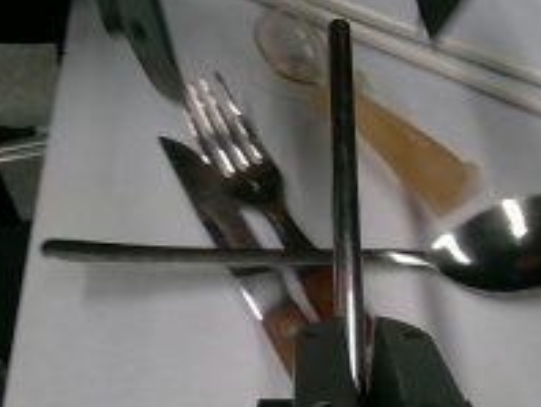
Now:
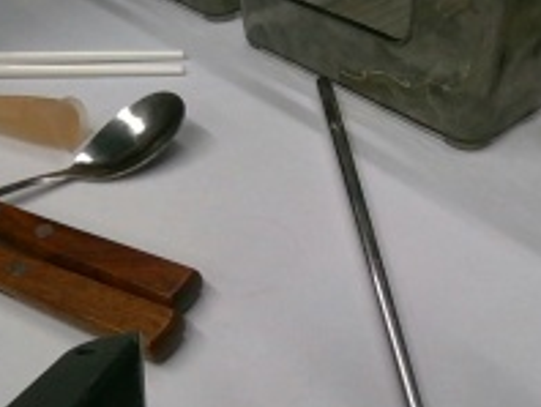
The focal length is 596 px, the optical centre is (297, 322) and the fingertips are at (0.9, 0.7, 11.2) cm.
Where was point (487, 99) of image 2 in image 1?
out of view
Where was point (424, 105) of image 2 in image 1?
out of view
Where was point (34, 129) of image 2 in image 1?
[411, 173]
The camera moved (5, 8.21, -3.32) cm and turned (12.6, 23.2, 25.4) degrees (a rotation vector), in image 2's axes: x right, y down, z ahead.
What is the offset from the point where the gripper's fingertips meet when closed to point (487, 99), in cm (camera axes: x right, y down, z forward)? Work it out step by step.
Match in image 1: out of view, so can't triangulate
Depth by eye ≈ 21.3 cm
Right of the camera = (x − centre x) × depth ÷ focal length = (487 − 297) × 21.3 ÷ 596 = 6.8 cm
Down from the camera = (y − centre y) × depth ÷ focal length = (99 − 322) × 21.3 ÷ 596 = -8.0 cm
Offset = (right, down, depth) − fingertips = (6.8, -8.0, 21.3) − (0.9, 0.7, 11.2) = (5.9, -8.7, 10.1) cm
Would closing now pinch that exact spot? no
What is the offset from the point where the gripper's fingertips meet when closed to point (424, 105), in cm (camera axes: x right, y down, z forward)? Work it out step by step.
Match in image 1: out of view, so can't triangulate
Depth by eye ≈ 22.8 cm
Right of the camera = (x − centre x) × depth ÷ focal length = (424 − 297) × 22.8 ÷ 596 = 4.9 cm
Down from the camera = (y − centre y) × depth ÷ focal length = (105 − 322) × 22.8 ÷ 596 = -8.3 cm
Offset = (right, down, depth) − fingertips = (4.9, -8.3, 22.8) − (0.9, 0.7, 11.2) = (4.0, -9.0, 11.6) cm
Would closing now pinch that exact spot? no
